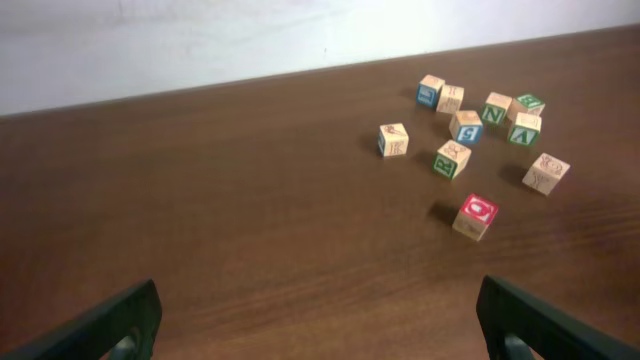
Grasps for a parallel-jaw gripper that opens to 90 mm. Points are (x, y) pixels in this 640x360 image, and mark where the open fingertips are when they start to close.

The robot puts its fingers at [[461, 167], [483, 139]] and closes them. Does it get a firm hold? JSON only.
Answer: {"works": false, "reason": "finger_hits_object"}

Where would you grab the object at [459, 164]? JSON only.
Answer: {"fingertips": [[417, 155], [482, 175]]}

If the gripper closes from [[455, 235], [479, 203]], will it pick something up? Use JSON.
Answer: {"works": true}

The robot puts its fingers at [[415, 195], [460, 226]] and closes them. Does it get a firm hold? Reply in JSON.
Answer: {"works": false, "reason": "finger_hits_object"}

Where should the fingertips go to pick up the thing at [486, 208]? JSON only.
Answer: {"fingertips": [[450, 209], [496, 235]]}

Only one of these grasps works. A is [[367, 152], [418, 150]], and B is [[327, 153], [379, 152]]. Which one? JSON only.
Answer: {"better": "A", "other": "finger_hits_object"}

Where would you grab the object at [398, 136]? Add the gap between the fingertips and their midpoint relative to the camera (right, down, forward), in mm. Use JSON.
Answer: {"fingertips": [[371, 147], [410, 143]], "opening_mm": 53, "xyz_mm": [94, -48, 431]}

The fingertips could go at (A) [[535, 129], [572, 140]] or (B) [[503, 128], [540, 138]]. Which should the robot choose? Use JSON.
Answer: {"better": "B", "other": "finger_hits_object"}

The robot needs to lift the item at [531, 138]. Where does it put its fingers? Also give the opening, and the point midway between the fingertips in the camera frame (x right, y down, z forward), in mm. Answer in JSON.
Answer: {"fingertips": [[501, 128], [543, 139]], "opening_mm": 53, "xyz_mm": [273, -64, 436]}

